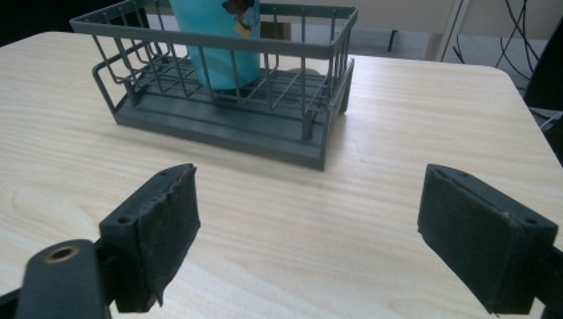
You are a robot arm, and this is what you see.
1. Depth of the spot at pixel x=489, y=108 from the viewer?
Roughly 30.5 cm.
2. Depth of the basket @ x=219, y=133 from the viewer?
Roughly 26.7 cm.
